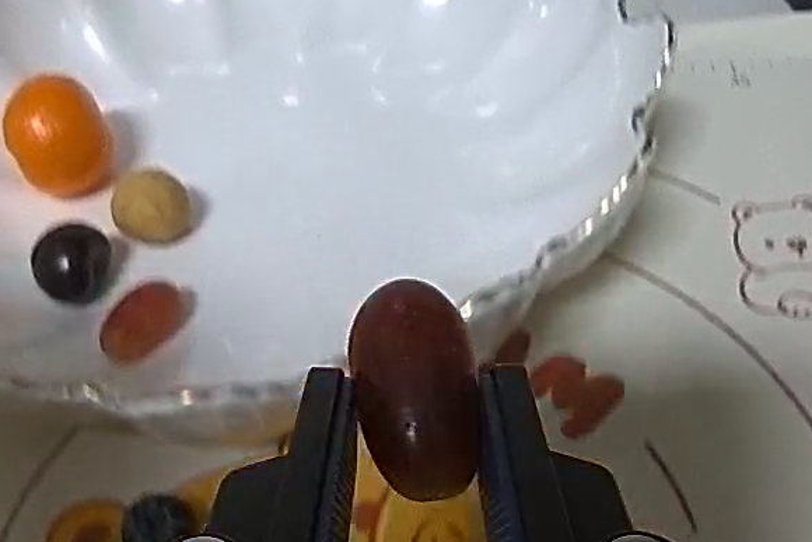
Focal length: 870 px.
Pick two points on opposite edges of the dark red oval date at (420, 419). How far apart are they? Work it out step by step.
Physical size ≈ 3.3 cm
Edges: (397, 280), (434, 500)
Apparent size = √((434 − 397)² + (500 − 280)²) = 223 px
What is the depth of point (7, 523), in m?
0.218
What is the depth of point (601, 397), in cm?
24.6
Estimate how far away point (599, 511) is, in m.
0.087
